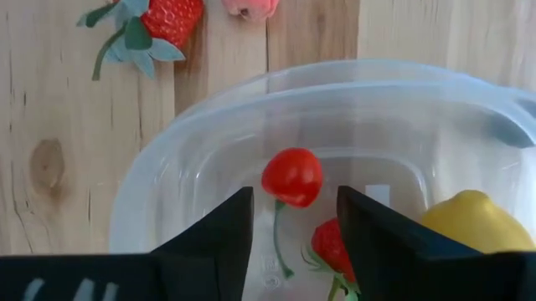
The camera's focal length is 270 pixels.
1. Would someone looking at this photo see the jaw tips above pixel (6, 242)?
yes
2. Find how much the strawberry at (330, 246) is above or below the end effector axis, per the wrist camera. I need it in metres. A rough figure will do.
0.03 down
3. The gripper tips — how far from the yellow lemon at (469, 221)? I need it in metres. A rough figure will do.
0.06
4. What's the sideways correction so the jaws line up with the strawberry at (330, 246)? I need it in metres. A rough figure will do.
0.02 to the right
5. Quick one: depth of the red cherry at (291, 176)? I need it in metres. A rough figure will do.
0.12
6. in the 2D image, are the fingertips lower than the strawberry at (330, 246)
no
